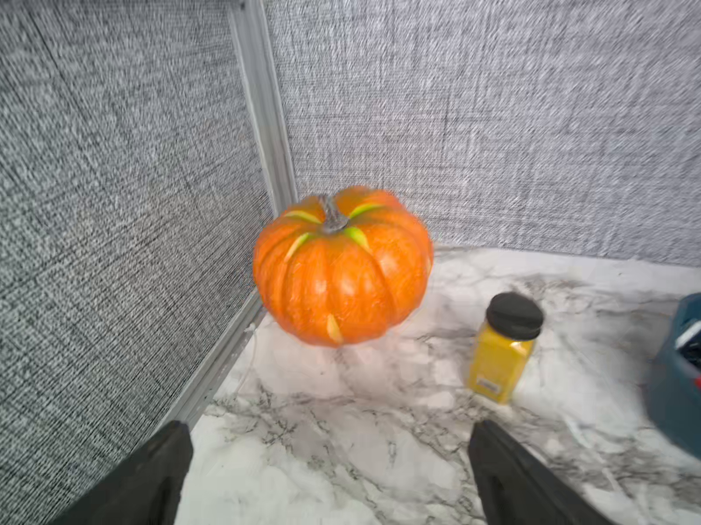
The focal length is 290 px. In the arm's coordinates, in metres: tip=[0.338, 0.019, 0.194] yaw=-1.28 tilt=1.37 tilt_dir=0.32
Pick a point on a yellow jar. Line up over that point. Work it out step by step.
Yellow jar: at (509, 330)
Going straight down, the gripper lands: below the picture
Error right in the picture: about 0.140 m
Error up in the picture: about 0.115 m
Picture right, in the arm's axes = (cos(yaw), sin(yaw)) = (cos(-1.28), sin(-1.28)) = (0.287, -0.958)
Picture up, in the arm's axes = (-sin(yaw), cos(yaw)) = (0.958, 0.287)
Move = error right * picture right + error up * picture up = 0.140 * (0.287, -0.958) + 0.115 * (0.958, 0.287) = (0.150, -0.101) m
Goal = tip + move = (0.338, 0.019) + (0.150, -0.101) = (0.488, -0.082) m
Length of the move = sqrt(0.150^2 + (-0.101)^2) = 0.181 m
Lined up before the move (within 0.02 m)? 0.181 >= 0.02, so no
